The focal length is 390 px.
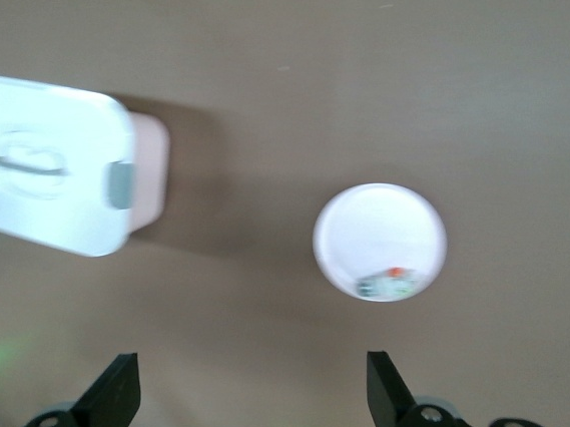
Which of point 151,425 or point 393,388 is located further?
point 151,425

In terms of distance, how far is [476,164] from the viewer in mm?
547

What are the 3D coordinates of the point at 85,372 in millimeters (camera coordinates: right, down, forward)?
(-437, 348, 832)

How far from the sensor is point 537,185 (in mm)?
531

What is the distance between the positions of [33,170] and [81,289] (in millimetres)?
311

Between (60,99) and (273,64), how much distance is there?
1.029 ft

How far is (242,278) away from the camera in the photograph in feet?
2.234

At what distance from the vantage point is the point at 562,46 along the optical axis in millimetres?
496

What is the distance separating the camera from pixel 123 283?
2.484 feet

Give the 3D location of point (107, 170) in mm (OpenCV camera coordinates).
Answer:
(-249, -60, 538)

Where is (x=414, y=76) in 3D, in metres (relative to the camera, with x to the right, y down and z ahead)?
(0.182, -0.193, 0.550)

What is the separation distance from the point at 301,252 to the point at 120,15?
1.668 feet

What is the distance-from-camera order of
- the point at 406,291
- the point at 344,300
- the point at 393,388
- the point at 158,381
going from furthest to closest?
the point at 158,381
the point at 344,300
the point at 406,291
the point at 393,388

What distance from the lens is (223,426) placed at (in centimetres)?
75.1

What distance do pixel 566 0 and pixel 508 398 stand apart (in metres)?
0.556

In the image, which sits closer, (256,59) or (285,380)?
(256,59)

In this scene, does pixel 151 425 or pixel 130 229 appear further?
pixel 151 425

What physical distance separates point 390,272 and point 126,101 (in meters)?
0.536

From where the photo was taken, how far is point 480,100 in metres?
0.532

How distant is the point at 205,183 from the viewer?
670 millimetres

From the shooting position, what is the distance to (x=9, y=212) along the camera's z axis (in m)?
0.607

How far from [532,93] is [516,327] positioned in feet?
1.082

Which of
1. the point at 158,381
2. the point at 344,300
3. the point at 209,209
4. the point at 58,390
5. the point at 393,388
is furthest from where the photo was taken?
the point at 58,390
